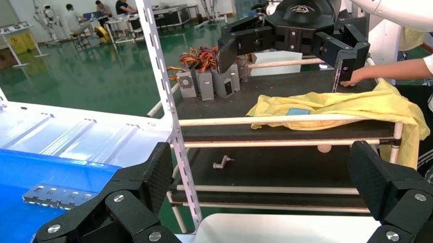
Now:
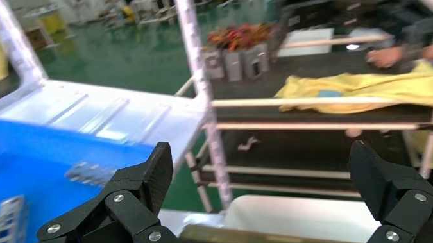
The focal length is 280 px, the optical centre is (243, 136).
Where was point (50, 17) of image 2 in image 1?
[20, 36]
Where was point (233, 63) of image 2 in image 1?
[205, 83]
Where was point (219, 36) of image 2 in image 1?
[191, 57]
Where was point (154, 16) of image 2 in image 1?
[130, 36]
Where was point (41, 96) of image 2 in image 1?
[1, 117]
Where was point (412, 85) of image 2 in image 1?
[373, 102]
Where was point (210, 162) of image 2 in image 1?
[181, 181]
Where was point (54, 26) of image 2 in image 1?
[24, 45]
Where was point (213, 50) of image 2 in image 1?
[185, 70]
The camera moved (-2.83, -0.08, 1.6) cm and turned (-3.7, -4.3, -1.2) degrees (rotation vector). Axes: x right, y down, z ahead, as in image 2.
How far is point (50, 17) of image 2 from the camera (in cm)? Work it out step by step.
Match in image 1: (20, 36)
Lens distortion: small
With the camera's turn undone = (20, 36) rotated by (3.7, 4.3, 1.2) degrees = (50, 17)
Disparity in x = 50 - 50 = 0 px, too small to triangulate
Estimated depth: about 558.6 cm
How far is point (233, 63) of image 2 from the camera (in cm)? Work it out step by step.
Match in image 1: (205, 83)
Lens distortion: small
With the camera's turn undone = (205, 83) rotated by (3.7, 4.3, 1.2) degrees = (227, 64)
Disparity in x = 227 - 233 = -6 px, too small to triangulate
Estimated depth: about 149.9 cm
